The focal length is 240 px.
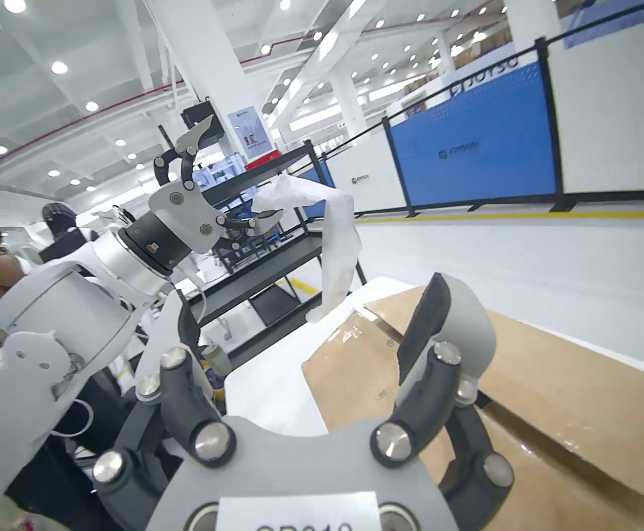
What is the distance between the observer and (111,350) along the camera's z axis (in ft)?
0.744

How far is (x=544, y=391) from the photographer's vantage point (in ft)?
0.622

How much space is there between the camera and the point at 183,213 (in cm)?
23.6

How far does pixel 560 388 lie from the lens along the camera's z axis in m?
0.189

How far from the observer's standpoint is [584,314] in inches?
39.33

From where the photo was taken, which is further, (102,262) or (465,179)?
(465,179)

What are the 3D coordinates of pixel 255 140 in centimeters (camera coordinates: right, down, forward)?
(-96.2, -195.0, 370.2)

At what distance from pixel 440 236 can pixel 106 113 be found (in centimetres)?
582.9

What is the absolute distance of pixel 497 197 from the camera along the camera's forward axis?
209.6 cm

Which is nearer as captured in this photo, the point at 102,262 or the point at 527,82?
the point at 102,262

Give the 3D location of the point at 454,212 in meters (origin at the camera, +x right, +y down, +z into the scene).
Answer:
(1.438, -0.568, 2.538)

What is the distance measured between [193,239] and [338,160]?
3.466 metres

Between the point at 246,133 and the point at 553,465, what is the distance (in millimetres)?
4282

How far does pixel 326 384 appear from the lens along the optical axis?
31.1cm

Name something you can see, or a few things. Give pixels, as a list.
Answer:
- tape strip (333, 252)

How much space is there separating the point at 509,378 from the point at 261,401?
49.7cm

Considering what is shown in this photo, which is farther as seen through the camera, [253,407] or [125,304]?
[253,407]

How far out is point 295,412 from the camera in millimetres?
491
